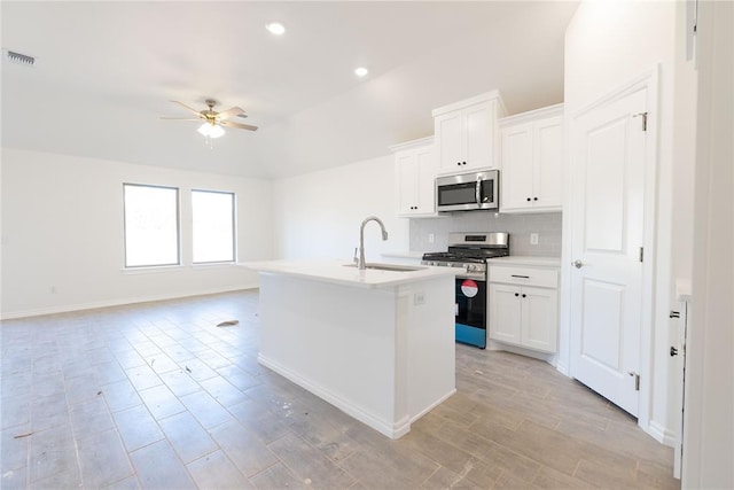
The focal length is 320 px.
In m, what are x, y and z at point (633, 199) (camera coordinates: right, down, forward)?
(1.74, -0.30, 2.11)

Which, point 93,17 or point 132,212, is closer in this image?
point 93,17

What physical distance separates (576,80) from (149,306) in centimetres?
649

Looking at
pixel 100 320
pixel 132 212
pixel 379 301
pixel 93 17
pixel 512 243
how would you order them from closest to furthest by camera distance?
pixel 379 301, pixel 93 17, pixel 512 243, pixel 100 320, pixel 132 212

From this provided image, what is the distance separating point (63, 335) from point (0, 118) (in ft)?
9.67

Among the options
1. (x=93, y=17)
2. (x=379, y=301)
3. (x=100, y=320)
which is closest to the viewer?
(x=379, y=301)

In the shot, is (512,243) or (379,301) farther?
(512,243)

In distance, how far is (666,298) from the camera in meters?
1.89

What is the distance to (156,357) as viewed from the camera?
3221 millimetres

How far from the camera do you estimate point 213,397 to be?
2.43 metres

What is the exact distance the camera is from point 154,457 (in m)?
1.79

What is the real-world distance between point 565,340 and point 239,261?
249 inches

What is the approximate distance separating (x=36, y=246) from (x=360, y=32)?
560cm

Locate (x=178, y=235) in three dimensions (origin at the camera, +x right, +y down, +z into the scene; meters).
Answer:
(-3.70, -0.18, 6.32)

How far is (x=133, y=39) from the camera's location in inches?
115

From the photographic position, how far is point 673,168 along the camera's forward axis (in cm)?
185

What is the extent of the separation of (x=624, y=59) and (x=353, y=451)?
10.0ft

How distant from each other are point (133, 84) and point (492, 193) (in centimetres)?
425

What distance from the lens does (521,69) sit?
3201mm

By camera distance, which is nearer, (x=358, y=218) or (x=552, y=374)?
(x=552, y=374)

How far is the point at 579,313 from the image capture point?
2586 millimetres

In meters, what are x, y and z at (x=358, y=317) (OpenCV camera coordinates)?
(-0.06, 0.48, 2.16)

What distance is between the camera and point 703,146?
516 mm
